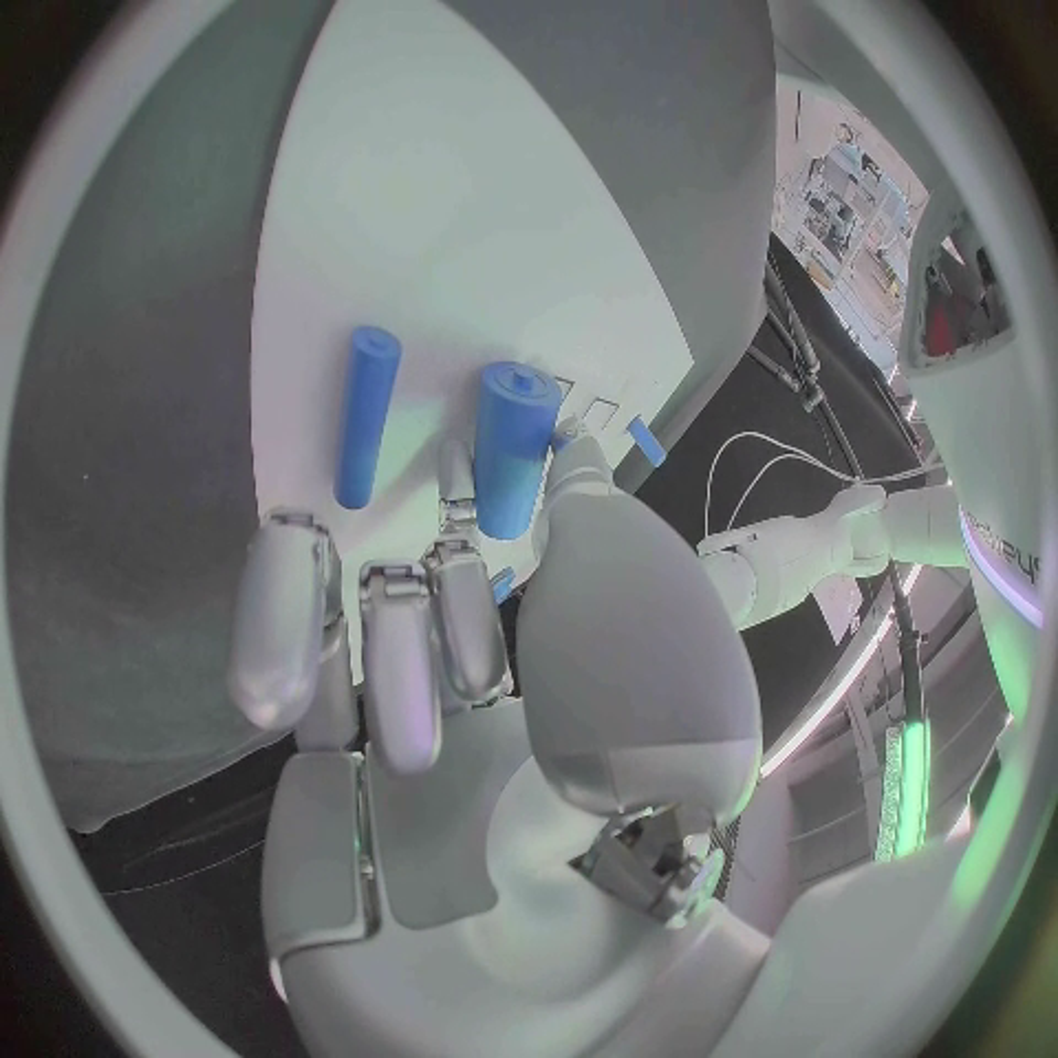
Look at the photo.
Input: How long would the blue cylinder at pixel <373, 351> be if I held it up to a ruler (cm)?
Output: 4.8
